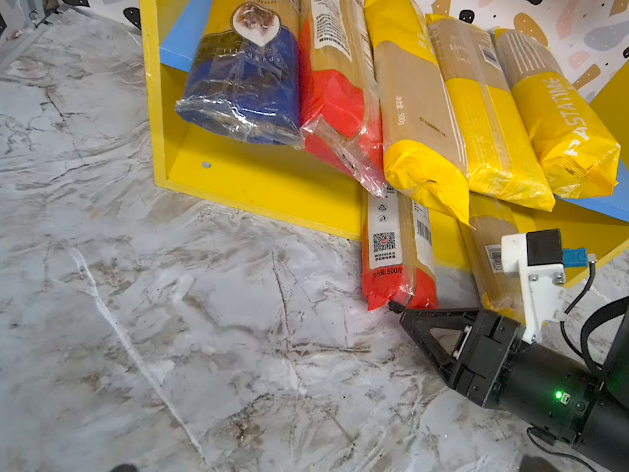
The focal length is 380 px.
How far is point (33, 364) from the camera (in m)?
0.278
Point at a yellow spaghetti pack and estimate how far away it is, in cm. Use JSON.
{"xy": [505, 171], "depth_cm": 29.7}
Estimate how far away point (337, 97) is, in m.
0.252
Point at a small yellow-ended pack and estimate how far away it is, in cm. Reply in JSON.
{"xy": [576, 147], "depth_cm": 32.5}
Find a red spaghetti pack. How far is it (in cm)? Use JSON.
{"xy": [397, 236], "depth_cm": 40.1}
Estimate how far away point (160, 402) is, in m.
0.291
